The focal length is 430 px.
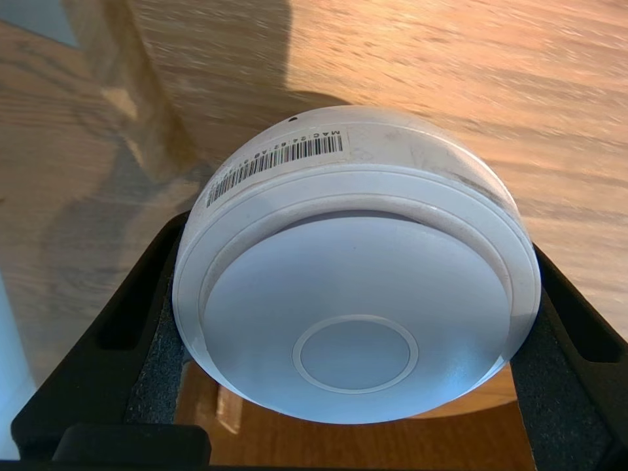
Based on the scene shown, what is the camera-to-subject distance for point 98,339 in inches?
3.02

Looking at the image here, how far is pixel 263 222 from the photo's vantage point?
2.98 inches

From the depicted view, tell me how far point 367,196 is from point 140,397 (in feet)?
0.169

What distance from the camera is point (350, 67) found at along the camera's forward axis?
14.5 centimetres

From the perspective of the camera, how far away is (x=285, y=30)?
0.140 metres

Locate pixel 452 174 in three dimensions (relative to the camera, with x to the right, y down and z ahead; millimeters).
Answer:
(24, -11, 74)

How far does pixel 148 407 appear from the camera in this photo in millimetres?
76

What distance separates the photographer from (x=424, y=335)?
0.281ft

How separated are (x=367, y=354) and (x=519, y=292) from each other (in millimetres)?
33

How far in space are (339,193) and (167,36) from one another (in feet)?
0.331

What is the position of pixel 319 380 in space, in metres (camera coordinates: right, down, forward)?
(0.001, 0.032, 0.094)

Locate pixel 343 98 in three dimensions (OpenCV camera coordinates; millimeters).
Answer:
(10, -48, 149)

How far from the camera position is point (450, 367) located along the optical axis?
91mm

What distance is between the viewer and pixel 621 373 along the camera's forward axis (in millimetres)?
71

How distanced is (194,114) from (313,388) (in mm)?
101

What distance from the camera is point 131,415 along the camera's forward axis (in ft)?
0.221

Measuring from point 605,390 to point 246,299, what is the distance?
63 millimetres

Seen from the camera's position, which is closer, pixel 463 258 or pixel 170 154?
pixel 463 258

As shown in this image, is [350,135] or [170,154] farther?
[170,154]

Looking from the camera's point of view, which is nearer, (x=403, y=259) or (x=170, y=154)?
(x=403, y=259)

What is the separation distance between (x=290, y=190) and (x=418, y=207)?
2.2 centimetres
